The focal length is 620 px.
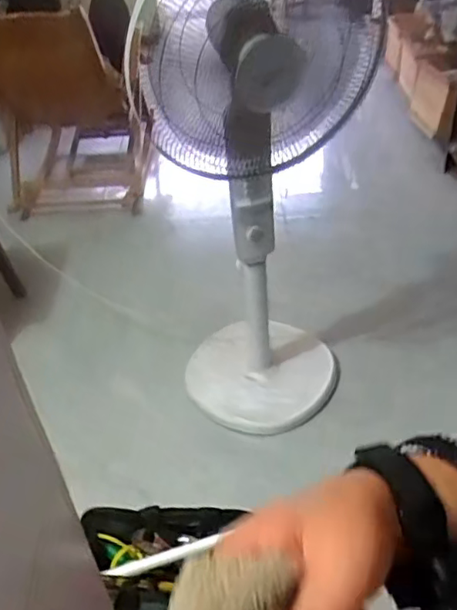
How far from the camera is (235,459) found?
5.508 feet

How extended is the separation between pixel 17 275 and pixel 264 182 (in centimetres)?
133.3

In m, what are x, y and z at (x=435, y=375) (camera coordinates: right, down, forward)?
(0.620, 0.214, 1.873)

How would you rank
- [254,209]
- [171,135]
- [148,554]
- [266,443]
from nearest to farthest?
[171,135], [148,554], [254,209], [266,443]

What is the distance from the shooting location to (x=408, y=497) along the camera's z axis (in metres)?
0.285

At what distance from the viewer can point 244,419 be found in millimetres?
1756

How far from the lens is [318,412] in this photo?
5.905ft

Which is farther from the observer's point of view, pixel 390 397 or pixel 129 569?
pixel 390 397

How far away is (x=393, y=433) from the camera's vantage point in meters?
1.782

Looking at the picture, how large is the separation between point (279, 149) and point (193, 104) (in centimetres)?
25.3

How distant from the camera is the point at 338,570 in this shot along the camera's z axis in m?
0.232

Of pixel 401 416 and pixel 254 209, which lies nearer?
pixel 254 209

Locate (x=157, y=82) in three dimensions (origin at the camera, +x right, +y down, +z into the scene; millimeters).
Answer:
(-139, -431, 1209)

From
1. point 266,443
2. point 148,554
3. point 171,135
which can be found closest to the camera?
point 171,135

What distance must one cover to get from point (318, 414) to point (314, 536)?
158.4cm

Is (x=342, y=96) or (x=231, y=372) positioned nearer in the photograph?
(x=342, y=96)

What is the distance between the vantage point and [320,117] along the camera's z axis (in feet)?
4.158

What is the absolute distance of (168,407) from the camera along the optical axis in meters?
1.733

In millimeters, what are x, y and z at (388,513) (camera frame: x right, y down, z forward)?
(69, 90, 266)

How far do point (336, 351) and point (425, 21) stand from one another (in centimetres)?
139.9

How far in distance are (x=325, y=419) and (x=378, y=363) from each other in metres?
0.272

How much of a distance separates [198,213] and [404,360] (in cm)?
138.0

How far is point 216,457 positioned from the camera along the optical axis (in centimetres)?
166.7
